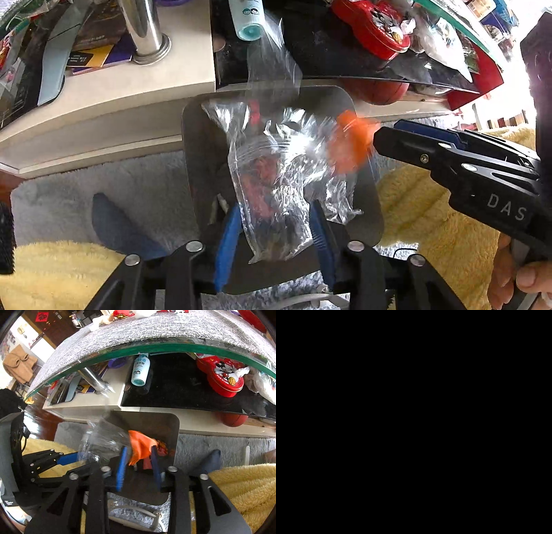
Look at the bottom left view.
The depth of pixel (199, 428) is 0.34 m.
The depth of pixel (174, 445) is 0.19 m.
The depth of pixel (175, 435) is 0.20 m.
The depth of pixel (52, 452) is 0.14 m.
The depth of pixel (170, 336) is 0.08 m.
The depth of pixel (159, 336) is 0.08 m.
